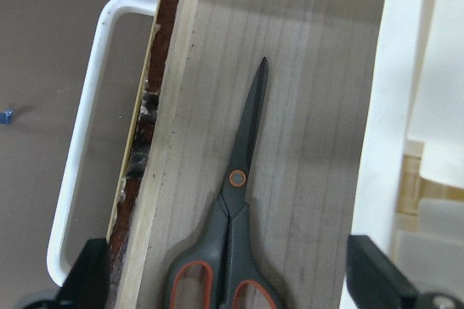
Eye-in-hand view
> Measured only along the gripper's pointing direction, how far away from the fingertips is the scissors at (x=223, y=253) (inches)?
3.6 in
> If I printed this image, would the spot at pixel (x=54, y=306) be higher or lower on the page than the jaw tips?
lower
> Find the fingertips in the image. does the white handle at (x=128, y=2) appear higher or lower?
higher
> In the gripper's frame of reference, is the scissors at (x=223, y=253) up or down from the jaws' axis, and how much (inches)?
down by 1.9 in
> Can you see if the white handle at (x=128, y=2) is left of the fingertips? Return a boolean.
true
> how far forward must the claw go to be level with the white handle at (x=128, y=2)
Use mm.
87 mm
